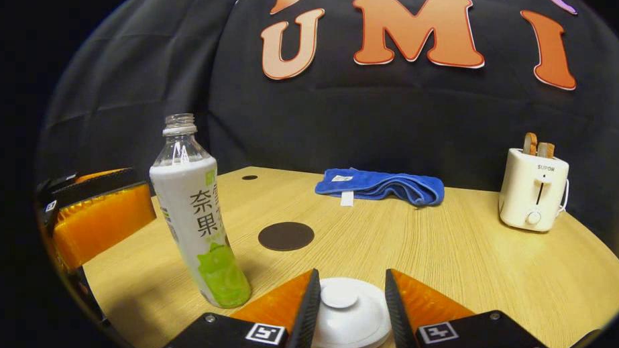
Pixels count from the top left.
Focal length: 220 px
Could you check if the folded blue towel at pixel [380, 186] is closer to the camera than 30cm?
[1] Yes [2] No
2
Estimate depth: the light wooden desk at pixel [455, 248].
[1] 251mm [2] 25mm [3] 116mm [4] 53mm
1
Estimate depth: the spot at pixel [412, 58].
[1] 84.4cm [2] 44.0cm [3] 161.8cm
2
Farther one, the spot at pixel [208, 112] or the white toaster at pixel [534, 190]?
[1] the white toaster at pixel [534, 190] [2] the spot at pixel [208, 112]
2
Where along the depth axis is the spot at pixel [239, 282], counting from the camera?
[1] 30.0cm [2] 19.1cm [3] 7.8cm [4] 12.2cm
2
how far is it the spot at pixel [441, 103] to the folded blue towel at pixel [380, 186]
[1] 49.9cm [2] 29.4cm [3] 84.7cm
2
